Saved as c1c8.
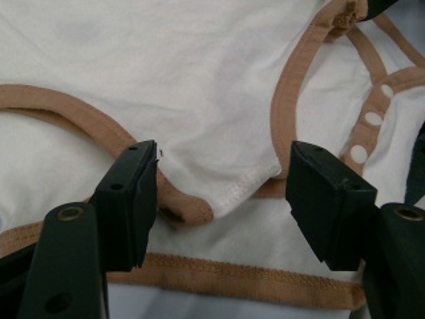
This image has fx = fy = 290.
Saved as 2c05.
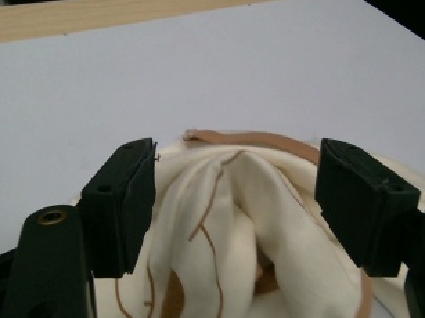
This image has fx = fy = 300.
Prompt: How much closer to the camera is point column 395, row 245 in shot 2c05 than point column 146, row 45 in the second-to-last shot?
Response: 0.091 m

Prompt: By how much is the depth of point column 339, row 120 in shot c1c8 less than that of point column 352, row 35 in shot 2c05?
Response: 0.190 m

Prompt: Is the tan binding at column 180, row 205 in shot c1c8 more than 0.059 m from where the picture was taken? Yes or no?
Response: yes

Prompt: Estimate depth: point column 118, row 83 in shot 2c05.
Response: 0.237 m

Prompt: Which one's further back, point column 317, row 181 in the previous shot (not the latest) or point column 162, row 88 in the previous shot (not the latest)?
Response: point column 162, row 88 in the previous shot (not the latest)

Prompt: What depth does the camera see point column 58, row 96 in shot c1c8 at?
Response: 0.131 m

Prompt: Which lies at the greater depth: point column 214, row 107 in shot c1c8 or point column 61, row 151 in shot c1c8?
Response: point column 214, row 107 in shot c1c8

